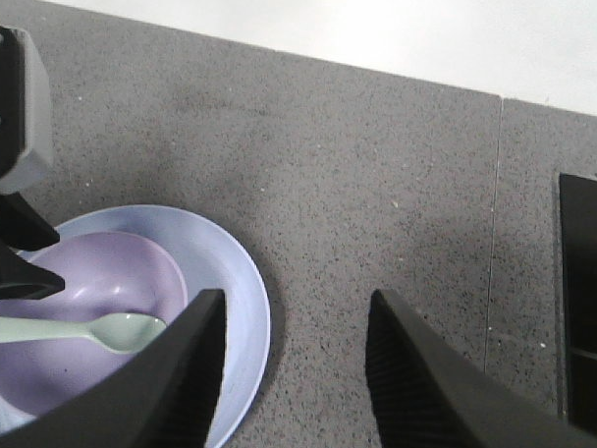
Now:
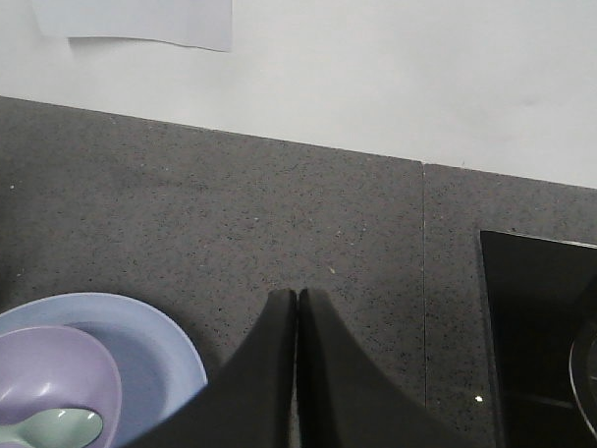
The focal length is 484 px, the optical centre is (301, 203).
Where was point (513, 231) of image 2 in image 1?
[595, 176]
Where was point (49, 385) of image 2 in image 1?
[119, 288]
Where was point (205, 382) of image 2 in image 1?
[266, 302]
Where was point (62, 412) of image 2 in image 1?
[130, 315]
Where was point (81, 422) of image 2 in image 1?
[147, 326]
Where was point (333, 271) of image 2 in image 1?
[396, 205]
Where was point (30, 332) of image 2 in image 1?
[101, 238]
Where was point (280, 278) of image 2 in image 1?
[341, 208]
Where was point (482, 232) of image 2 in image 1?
[562, 176]
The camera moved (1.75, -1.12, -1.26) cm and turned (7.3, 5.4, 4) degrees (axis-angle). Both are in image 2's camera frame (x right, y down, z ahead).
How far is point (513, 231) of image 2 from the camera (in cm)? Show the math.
In image 1: (595, 176)
Lens distortion: small
Without the rotation = (595, 176) rotated by (-7.3, -5.4, -4) degrees = (535, 220)
Parallax in x = 535 - 513 = 22 px
Pixels from centre = 535 - 301 = 234 px
Depth = (focal length · move right - pixels from centre · move ahead) / parallax = (484 · 1.75 - 234 · (-1.26)) / 22 = (847 - (-294.84)) / 22 = 1141.84 / 22 = 51.9 cm
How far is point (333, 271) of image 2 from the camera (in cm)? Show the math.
In image 1: (396, 205)
Lens distortion: small
Without the rotation = (396, 205) rotated by (-7.3, -5.4, -4) degrees = (352, 262)
Parallax in x = 352 - 333 = 19 px
Pixels from centre = 352 - 301 = 51 px
Depth = (focal length · move right - pixels from centre · move ahead) / parallax = (484 · 1.75 - 51 · (-1.26)) / 19 = (847 - (-64.26)) / 19 = 911.26 / 19 = 48.0 cm
